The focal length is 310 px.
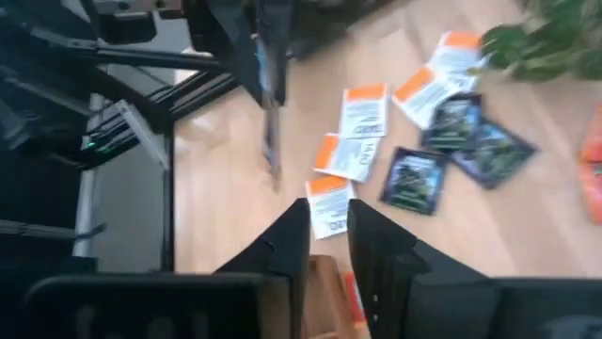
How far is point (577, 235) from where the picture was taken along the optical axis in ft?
0.941

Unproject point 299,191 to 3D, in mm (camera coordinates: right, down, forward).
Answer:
(2, 33, 446)

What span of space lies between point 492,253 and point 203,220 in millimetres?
415

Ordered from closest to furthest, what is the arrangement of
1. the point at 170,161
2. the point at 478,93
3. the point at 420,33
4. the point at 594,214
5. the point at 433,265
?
the point at 433,265 < the point at 594,214 < the point at 478,93 < the point at 420,33 < the point at 170,161

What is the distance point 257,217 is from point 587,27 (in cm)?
43.0

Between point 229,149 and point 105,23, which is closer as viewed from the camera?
point 105,23

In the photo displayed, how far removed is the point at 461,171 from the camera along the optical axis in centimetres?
35.3

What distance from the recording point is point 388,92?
16.91 inches

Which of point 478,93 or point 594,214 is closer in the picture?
point 594,214

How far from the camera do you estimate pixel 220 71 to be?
54.9cm

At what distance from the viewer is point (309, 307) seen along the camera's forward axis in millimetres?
375

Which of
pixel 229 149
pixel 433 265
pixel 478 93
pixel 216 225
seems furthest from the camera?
pixel 229 149

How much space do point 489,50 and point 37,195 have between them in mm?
2581

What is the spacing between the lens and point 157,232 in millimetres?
554

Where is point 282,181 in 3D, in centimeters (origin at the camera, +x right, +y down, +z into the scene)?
(-2.4, 1.9, 46.7)

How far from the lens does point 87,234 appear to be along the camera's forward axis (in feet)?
7.063

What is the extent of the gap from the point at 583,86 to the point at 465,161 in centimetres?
14.0

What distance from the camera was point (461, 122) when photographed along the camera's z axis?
0.363 m

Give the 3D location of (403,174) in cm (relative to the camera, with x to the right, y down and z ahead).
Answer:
(13.3, 0.7, 38.1)

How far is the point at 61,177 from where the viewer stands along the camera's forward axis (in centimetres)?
218.3

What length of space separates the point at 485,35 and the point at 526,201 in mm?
183

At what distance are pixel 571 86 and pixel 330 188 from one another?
0.293 m
